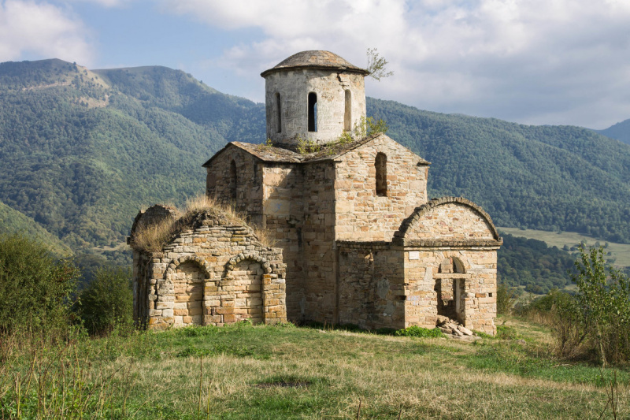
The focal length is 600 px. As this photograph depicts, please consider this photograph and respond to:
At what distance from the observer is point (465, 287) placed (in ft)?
51.7

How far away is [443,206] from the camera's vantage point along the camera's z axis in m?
15.8

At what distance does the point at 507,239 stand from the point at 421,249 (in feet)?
177

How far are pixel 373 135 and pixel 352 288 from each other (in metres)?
4.45

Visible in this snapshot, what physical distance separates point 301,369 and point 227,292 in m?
5.43

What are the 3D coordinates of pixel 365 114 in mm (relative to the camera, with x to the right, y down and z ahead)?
(1633, -3111, 19719)

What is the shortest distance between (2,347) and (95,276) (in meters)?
21.0

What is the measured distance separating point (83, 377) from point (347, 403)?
3223mm

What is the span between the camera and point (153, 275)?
44.0ft

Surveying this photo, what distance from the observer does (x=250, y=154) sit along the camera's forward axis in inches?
691

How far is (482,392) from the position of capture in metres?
7.76

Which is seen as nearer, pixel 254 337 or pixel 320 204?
pixel 254 337

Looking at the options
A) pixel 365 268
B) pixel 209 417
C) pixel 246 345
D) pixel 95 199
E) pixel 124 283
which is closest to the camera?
pixel 209 417

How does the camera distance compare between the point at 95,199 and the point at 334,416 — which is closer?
the point at 334,416

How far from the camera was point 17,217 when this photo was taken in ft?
211

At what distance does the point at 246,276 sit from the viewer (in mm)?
14516

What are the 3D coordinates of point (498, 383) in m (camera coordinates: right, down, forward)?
(2.60, 2.46, 8.59)

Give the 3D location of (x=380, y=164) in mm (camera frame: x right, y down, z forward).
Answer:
(1873, -1301, 17203)

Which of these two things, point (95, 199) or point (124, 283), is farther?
point (95, 199)

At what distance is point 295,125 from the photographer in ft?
62.5

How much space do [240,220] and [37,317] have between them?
5.01 meters

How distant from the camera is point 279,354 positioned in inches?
428

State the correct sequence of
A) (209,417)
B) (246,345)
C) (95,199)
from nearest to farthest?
(209,417)
(246,345)
(95,199)
